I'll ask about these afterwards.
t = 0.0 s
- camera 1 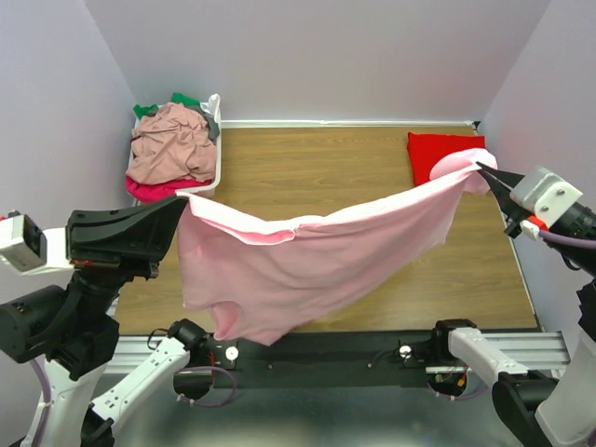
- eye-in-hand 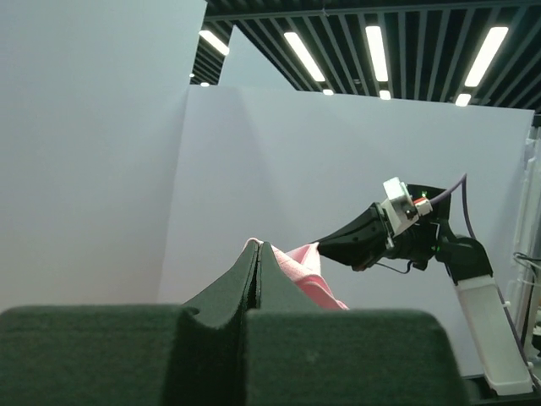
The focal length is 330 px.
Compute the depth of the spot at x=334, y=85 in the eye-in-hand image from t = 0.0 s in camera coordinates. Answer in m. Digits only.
4.71

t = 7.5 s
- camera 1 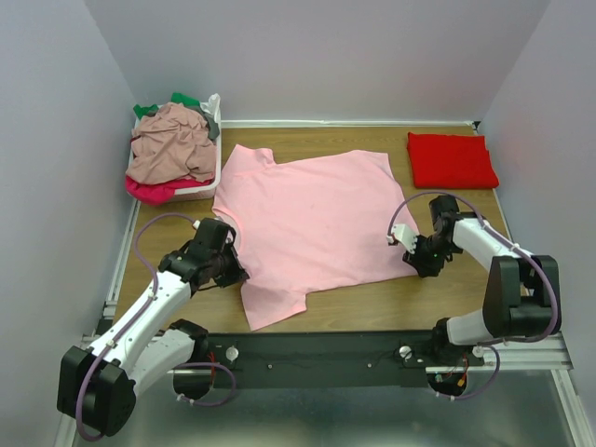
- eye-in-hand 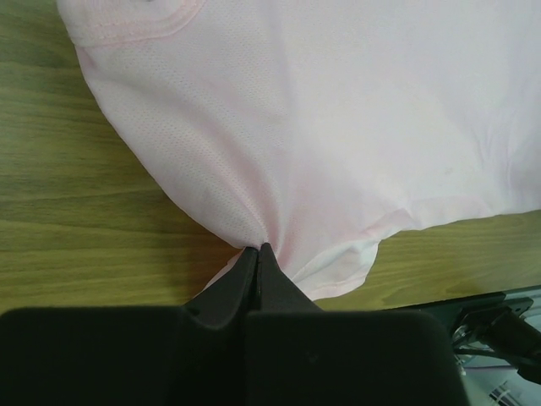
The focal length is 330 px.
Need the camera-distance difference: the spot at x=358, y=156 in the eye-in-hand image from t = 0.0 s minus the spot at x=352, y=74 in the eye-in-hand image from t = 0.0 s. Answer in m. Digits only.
-3.56

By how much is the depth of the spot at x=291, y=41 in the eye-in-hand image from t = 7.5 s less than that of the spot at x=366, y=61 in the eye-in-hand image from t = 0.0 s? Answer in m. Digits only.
3.98

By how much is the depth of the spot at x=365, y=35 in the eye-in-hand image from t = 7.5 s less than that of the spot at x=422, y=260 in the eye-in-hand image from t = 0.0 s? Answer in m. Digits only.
0.34

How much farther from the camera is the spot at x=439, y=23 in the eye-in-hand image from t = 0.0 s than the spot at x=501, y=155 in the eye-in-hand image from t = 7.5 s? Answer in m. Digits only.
2.93

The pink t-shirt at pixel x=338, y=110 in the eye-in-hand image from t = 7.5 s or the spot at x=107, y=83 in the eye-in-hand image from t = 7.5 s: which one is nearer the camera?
spot at x=107, y=83 in the eye-in-hand image from t = 7.5 s

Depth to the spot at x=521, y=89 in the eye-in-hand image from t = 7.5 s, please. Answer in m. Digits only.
0.28

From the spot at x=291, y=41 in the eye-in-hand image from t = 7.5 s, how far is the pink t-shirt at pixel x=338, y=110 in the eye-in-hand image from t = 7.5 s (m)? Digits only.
0.05

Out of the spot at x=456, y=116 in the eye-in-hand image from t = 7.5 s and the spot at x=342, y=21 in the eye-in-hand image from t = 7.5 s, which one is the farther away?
spot at x=456, y=116 in the eye-in-hand image from t = 7.5 s

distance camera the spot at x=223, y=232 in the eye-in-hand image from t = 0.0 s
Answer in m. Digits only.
1.08

